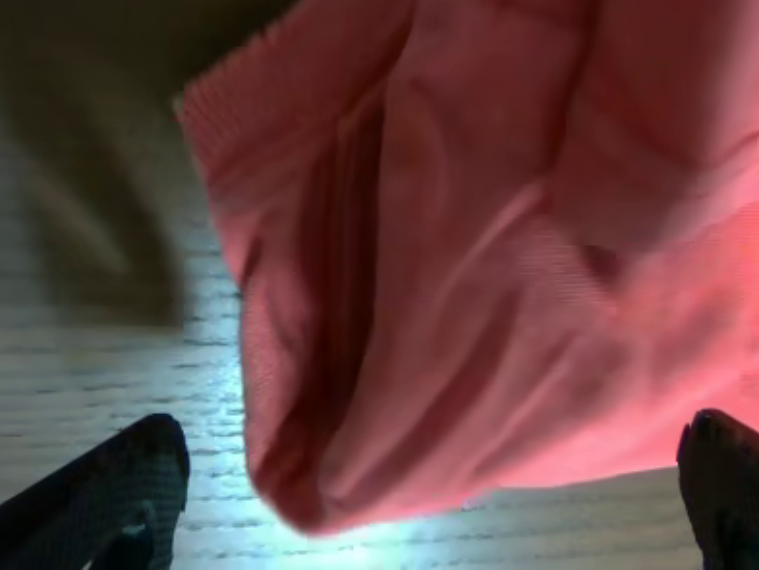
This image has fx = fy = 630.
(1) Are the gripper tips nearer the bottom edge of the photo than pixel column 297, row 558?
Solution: no
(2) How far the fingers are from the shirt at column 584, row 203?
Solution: 47 mm
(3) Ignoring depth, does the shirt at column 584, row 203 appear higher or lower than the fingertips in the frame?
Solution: higher
